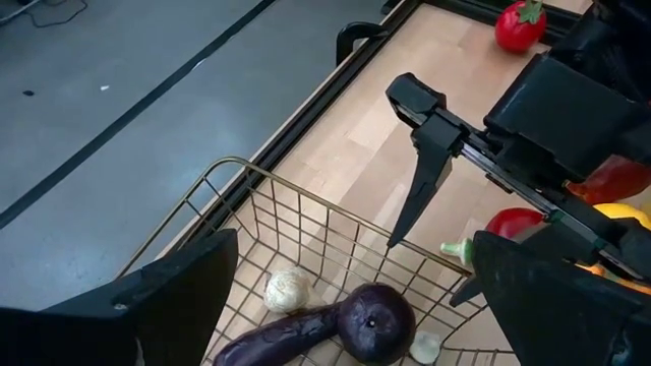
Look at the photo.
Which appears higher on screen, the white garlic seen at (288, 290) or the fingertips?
The fingertips.
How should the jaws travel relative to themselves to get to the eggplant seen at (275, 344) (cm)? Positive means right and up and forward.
[-5.9, -18.1, +13.4]
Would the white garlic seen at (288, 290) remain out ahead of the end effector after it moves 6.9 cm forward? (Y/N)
Y.
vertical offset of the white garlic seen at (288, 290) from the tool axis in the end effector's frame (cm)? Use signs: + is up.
-14.8
